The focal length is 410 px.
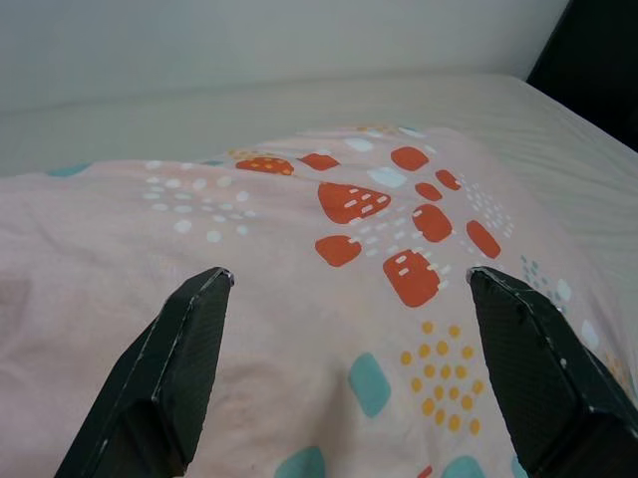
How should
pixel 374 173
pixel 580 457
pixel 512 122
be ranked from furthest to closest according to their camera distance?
1. pixel 512 122
2. pixel 374 173
3. pixel 580 457

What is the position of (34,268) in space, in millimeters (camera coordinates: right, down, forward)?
(-112, 12, 157)

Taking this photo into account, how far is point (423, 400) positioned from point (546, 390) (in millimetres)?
133

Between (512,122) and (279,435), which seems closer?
(279,435)

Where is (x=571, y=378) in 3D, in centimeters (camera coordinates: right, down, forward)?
(4.2, 2.4, 6.9)

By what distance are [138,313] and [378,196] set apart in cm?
16.2

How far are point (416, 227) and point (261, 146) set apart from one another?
0.121m

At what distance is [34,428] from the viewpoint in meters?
0.135

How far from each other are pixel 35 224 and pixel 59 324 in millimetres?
50

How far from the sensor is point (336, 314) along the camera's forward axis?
0.196 meters

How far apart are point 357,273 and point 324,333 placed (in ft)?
0.137

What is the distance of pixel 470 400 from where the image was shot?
0.696 feet

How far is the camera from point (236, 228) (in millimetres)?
205

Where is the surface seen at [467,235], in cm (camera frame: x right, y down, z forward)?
(10.0, -0.1, 28.1)

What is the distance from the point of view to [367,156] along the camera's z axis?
0.300 metres

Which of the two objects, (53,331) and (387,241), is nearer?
(53,331)

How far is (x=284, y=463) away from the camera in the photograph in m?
0.160

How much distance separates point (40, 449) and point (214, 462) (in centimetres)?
5.7

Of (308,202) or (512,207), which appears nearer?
(308,202)

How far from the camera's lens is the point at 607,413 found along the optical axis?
0.064 meters

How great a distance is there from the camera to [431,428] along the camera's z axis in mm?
195

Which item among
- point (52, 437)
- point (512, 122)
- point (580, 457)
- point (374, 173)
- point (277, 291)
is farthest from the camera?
point (512, 122)

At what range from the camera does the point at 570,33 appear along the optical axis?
3.190 ft
